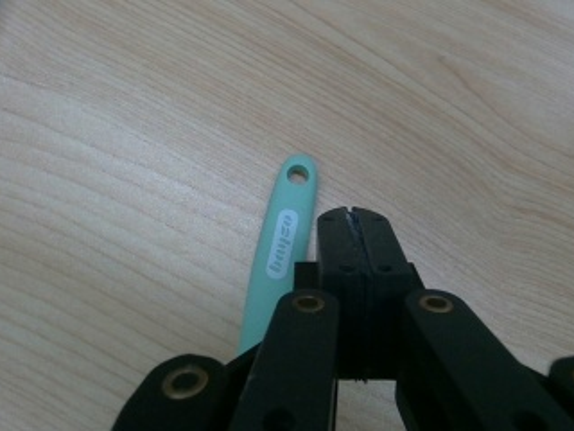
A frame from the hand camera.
Estimate how far from the lens the surface at (x=504, y=198) is. Roughly is fine. Use a full sentence.
From the lens, the surface at (x=504, y=198) is about 6 inches away.

Give an estimate of the distance between the surface at (x=330, y=35) and the surface at (x=255, y=324). Roughly is fine. Use a full sentence.
A string stretched from the surface at (x=330, y=35) to the surface at (x=255, y=324) would measure 5 inches.

Seen from the camera, which is farther off, the surface at (x=255, y=324) or the surface at (x=433, y=114)? Use a full sentence.
Of the surface at (x=255, y=324) and the surface at (x=433, y=114), the camera is farther from the surface at (x=433, y=114).

The surface at (x=330, y=35): more than 10 inches from the lens or not? Return a boolean.
False

Camera distance of the surface at (x=180, y=182)? Roughly is fine. Use a full sentence.
The distance from the camera to the surface at (x=180, y=182) comes out to 6 inches.

